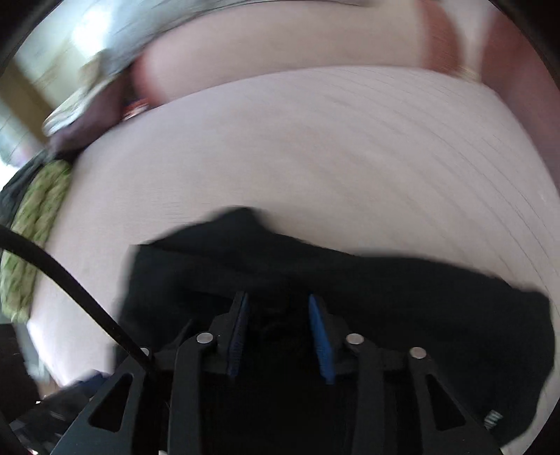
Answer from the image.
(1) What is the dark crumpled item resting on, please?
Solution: A pale pinkish padded surface
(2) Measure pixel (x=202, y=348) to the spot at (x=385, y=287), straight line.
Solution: Roughly 4.6 inches
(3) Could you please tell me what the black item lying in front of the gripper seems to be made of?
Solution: Fabric
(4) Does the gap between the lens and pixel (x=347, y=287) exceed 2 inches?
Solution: Yes
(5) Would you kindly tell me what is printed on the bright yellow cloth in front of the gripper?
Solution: The cloth in front of the gripper is actually black, not bright yellow, and no print is visible on it.
